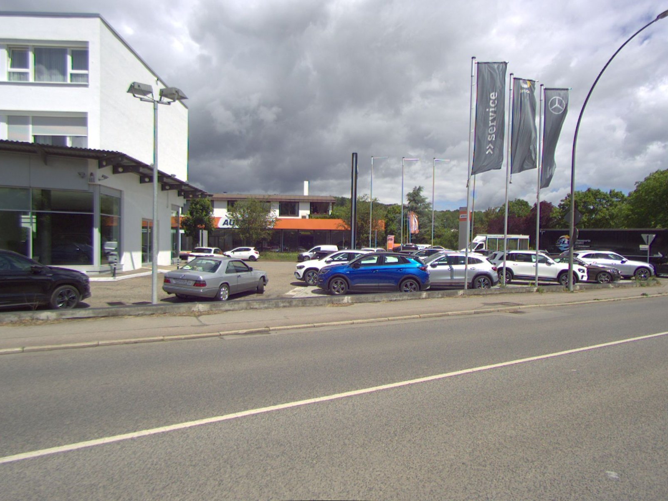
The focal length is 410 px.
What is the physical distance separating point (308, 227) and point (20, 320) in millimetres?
43510

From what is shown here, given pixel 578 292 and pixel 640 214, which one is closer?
pixel 578 292

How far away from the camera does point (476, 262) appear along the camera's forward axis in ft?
56.7

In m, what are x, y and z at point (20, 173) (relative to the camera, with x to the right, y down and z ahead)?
(-13.05, -3.07, 16.95)

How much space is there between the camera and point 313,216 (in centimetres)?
4945

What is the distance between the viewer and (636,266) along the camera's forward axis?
24526 mm

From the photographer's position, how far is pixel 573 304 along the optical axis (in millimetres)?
12604

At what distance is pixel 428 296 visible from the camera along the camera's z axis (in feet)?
42.8

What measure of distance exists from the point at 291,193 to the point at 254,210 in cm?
731

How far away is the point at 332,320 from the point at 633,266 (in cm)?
2361

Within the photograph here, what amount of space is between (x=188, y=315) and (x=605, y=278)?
22.7m

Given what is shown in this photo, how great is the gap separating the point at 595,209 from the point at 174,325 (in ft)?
230

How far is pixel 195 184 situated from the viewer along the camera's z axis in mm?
28476

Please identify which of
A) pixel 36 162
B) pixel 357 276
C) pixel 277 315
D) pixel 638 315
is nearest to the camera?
pixel 277 315

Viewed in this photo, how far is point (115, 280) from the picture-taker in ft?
54.2

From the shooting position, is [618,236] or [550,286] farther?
[618,236]

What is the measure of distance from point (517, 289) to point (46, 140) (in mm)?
19166

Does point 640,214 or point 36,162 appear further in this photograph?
point 640,214

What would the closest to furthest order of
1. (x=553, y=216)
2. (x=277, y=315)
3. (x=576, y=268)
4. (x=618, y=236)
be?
(x=277, y=315)
(x=576, y=268)
(x=618, y=236)
(x=553, y=216)

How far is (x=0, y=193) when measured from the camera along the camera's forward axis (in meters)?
17.0

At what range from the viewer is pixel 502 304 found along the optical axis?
39.9ft

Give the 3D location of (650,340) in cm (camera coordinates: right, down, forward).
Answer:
(559, 152, 732)

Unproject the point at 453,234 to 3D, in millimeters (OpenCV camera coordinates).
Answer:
(18507, -2358, 64311)
